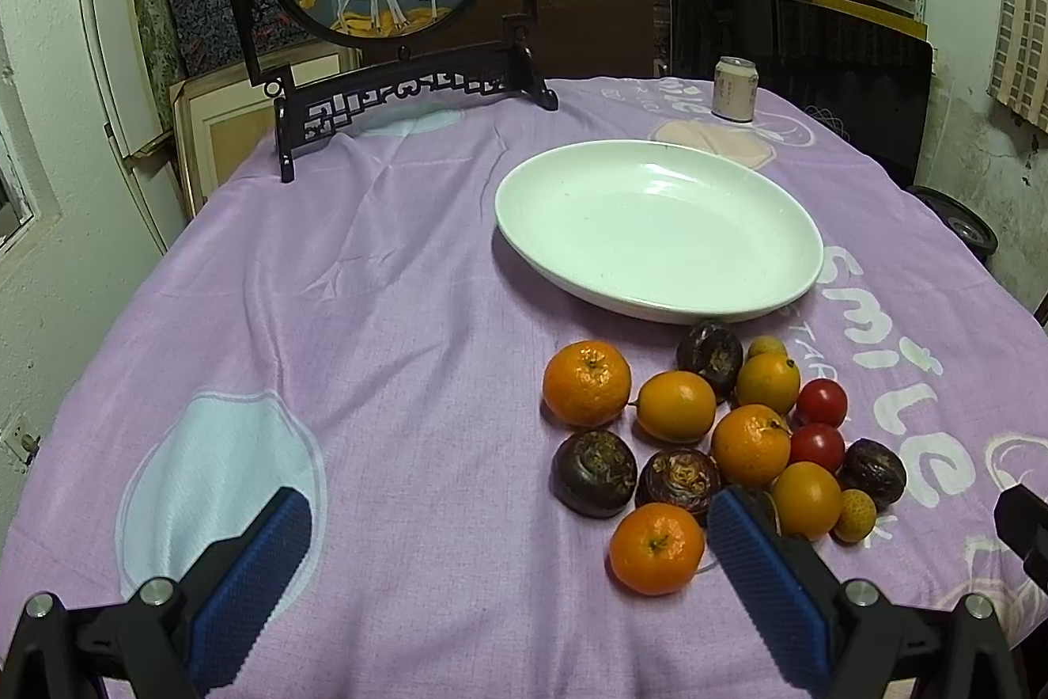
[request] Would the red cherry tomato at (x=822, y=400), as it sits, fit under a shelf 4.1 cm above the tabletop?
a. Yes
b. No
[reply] a
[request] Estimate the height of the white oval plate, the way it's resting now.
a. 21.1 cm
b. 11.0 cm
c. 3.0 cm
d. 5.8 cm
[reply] c
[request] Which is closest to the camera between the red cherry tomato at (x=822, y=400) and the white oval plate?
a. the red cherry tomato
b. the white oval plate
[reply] a
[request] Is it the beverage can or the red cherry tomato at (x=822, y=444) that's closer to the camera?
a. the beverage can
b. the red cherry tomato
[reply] b
